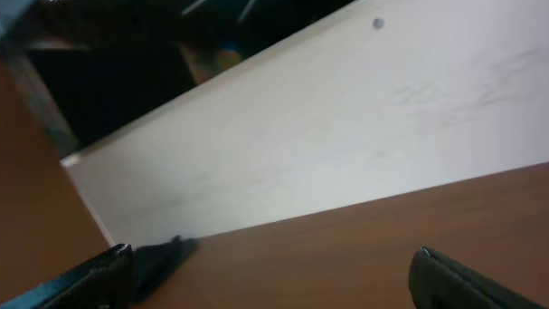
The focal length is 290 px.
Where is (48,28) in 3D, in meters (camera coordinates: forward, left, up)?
(0.849, 0.665, 0.370)

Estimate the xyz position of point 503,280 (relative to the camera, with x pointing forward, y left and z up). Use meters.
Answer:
(0.334, -0.262, -0.144)

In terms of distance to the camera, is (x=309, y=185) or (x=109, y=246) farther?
(x=109, y=246)

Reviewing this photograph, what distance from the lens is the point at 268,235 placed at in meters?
0.702

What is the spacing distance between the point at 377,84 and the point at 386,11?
0.419 feet

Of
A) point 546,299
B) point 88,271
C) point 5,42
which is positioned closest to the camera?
point 88,271

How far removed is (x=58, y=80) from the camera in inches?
35.58

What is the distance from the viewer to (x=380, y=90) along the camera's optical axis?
0.562m

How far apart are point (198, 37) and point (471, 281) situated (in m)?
0.729

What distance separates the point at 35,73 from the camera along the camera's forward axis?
91.3cm

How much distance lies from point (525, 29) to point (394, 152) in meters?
0.279

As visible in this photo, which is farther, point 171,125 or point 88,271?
point 171,125

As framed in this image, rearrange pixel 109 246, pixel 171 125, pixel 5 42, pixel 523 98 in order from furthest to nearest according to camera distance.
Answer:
1. pixel 109 246
2. pixel 5 42
3. pixel 171 125
4. pixel 523 98

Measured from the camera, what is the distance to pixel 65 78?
893 millimetres

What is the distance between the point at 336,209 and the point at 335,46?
1.164 feet

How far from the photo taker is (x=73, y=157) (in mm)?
987

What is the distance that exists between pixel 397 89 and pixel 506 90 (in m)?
0.171

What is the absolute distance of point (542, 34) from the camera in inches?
17.61

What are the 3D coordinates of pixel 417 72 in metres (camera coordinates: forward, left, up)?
(0.528, -0.259, 0.147)

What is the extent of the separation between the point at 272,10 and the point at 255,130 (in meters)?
0.262

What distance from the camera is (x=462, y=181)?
1.838 feet

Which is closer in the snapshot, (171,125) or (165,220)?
(171,125)

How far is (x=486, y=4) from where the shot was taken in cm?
45.7
